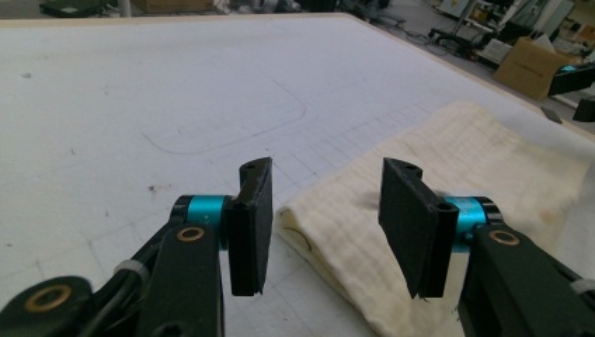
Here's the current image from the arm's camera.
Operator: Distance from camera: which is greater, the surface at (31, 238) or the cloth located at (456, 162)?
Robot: The cloth located at (456, 162) sits farther back.
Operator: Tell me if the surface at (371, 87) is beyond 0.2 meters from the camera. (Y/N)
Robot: Y
